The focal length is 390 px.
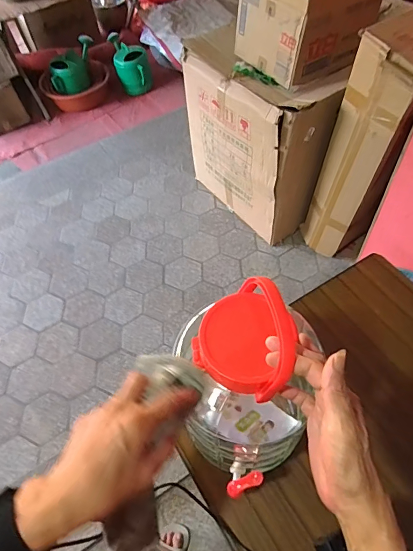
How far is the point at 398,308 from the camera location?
793mm

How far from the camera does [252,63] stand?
4.877 ft

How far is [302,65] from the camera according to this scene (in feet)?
4.47

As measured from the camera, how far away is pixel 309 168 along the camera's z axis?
4.937 ft

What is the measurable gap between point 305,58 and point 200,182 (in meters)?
0.87

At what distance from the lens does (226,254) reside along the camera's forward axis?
182.9cm

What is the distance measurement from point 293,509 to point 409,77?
3.471ft

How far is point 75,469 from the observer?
0.34m

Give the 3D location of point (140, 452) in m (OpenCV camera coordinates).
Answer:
(-0.060, 0.162, 0.357)

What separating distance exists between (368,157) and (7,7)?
6.978 ft

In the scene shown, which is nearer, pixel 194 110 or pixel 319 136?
pixel 319 136

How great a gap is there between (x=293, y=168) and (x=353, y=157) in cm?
22.5

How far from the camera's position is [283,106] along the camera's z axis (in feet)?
4.22

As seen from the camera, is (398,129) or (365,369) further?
(398,129)

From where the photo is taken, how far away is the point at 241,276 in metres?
1.76

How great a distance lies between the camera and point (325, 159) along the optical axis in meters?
1.47

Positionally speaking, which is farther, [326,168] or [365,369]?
[326,168]

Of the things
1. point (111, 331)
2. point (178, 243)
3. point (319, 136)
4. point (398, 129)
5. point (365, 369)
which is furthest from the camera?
point (178, 243)

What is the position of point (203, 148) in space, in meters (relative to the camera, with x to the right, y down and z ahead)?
(-0.016, -0.597, 1.846)

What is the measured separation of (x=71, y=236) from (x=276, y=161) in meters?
1.10

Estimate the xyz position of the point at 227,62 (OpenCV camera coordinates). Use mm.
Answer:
(83, -829, 1523)

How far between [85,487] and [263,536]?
394 millimetres

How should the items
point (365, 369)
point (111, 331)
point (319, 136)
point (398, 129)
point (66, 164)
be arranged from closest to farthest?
point (365, 369) → point (398, 129) → point (319, 136) → point (111, 331) → point (66, 164)
